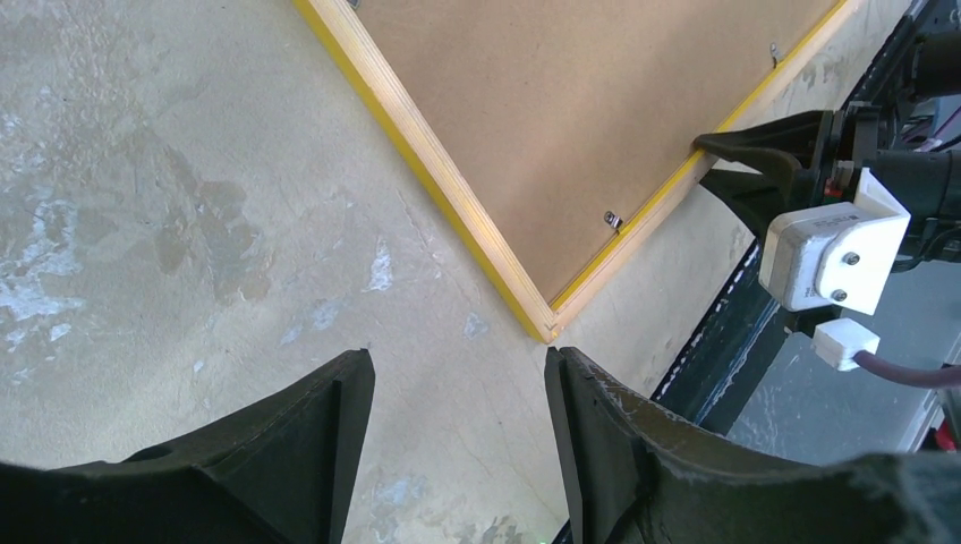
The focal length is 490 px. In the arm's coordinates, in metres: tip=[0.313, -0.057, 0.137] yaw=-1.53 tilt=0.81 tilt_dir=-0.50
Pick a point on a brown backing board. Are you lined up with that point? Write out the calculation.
Brown backing board: at (569, 91)
Going straight down, the gripper lands at: (358, 289)
Error right in the image ≈ 0.135 m
Error up in the image ≈ 0.114 m
Image right, in the arm's axes = (cos(yaw), sin(yaw)) = (cos(-1.53), sin(-1.53)) = (0.041, -0.999)
Image up, in the arm's axes = (-sin(yaw), cos(yaw)) = (0.999, 0.041)
Move = error right × image right + error up × image up = 0.135 × (0.041, -0.999) + 0.114 × (0.999, 0.041) = (0.119, -0.130) m
New position = tip + move = (0.313, -0.057) + (0.119, -0.130) = (0.432, -0.187) m
Distance to move = √(0.119² + (-0.130)²) = 0.176 m
Lined up (within 0.02 m)? 0.176 ≥ 0.02, so no
